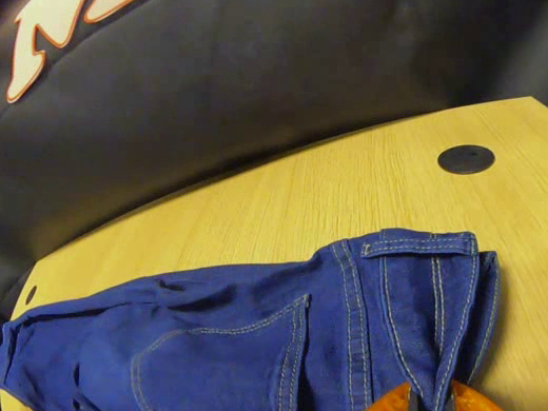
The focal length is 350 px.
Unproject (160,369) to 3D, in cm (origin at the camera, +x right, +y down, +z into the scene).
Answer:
(-9.2, 11.5, 20.0)

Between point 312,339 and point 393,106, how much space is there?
0.321m

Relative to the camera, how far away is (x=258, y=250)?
0.286 metres

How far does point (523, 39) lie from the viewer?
0.281 meters

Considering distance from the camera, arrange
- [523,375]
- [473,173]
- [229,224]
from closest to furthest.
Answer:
[523,375]
[473,173]
[229,224]

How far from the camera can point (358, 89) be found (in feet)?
1.206

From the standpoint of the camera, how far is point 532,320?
12.2 cm

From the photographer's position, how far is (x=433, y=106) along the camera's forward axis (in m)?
0.365

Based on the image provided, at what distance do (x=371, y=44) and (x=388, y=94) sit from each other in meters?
0.074

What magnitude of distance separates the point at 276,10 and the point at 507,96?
1.000 ft

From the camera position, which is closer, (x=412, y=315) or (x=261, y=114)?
(x=412, y=315)

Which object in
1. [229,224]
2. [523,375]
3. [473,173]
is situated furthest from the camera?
[229,224]

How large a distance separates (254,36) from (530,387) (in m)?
0.409

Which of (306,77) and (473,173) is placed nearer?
(473,173)

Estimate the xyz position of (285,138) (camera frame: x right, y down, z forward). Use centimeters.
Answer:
(0.9, -9.4, 42.2)

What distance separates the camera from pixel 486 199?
8.21 inches

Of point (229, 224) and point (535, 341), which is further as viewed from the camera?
point (229, 224)

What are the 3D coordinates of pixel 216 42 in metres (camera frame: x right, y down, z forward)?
(-0.088, -0.201, 0.341)

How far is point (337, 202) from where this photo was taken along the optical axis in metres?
0.287

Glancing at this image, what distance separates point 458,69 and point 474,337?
35.2cm

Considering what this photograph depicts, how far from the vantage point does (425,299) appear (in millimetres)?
148

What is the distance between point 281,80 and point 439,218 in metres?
0.256

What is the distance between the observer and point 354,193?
0.288m
